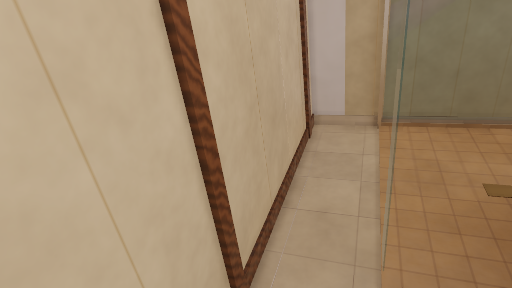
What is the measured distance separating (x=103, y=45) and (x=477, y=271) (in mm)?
1387

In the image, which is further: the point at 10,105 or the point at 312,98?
the point at 312,98

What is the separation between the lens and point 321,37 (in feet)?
7.026

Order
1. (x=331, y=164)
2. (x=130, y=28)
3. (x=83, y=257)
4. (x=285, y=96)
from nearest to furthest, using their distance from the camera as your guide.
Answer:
(x=83, y=257) < (x=130, y=28) < (x=285, y=96) < (x=331, y=164)

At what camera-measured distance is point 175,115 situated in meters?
0.721

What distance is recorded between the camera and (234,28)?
3.296 ft

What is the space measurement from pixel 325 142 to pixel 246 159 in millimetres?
1151

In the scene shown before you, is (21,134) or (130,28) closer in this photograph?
(21,134)

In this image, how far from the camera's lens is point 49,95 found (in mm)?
436

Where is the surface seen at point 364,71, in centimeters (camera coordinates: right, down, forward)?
(76.6, -51.2, 215.4)

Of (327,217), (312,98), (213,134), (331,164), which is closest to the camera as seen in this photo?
(213,134)

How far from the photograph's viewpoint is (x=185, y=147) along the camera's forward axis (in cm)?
76.7

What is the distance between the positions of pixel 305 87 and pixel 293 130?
394mm

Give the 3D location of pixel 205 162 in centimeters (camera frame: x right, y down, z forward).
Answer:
(-13.6, 5.0, 82.4)

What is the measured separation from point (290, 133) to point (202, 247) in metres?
1.047

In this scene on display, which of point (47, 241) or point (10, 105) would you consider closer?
point (10, 105)

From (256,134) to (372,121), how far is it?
1370 millimetres

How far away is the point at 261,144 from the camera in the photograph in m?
1.311

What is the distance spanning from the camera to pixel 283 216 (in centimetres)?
154.9

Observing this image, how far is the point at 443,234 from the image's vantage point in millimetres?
1292

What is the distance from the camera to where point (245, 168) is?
3.777ft

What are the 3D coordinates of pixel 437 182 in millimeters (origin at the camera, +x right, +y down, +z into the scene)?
(950, 202, 1597)

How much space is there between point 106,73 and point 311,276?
1.064m
